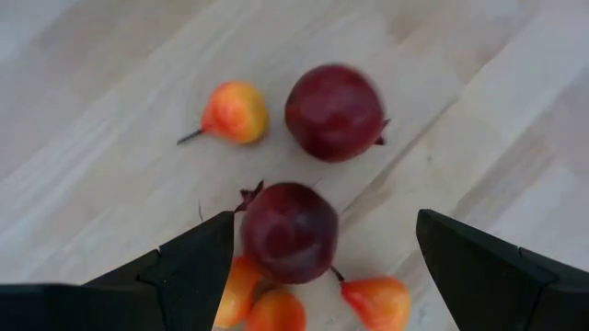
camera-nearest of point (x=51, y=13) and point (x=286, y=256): point (x=286, y=256)
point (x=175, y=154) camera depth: 6.4 in
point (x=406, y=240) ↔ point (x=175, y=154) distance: 5.5 in
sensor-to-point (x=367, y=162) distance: 6.9 in
